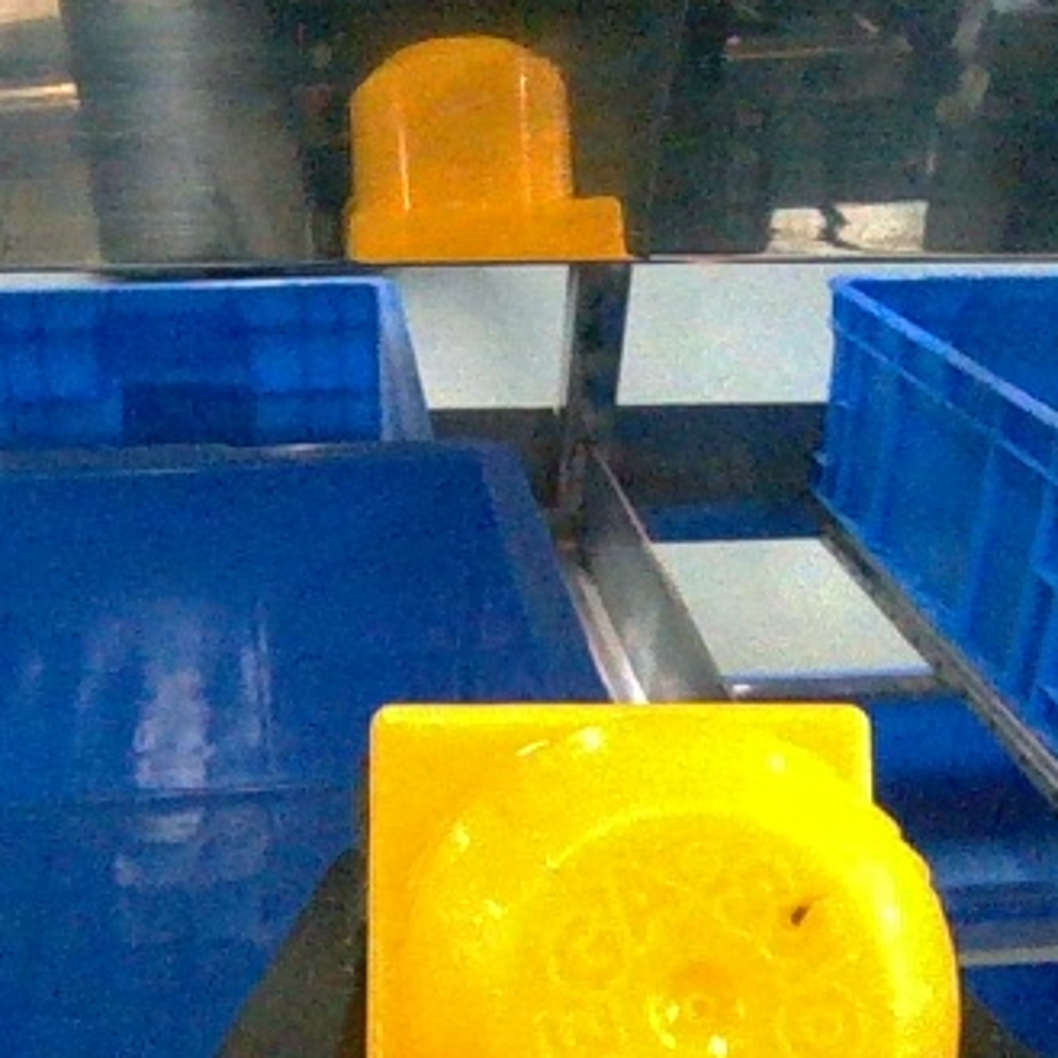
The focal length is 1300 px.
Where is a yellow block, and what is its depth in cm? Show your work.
Position in the image: (664, 979)
Opposite edges: (371, 1032), (956, 1032)
Size in the image = 956 - 371 = 585 px
Actual size ~ 3.1 cm
Distance from the camera = focal length * actual size / size in the image = 1300 * 3.1 / 585 = 6.9 cm
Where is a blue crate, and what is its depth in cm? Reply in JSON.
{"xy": [220, 361], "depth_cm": 94.2}
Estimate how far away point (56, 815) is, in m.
0.589
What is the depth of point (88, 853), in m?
0.569
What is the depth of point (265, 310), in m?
0.934
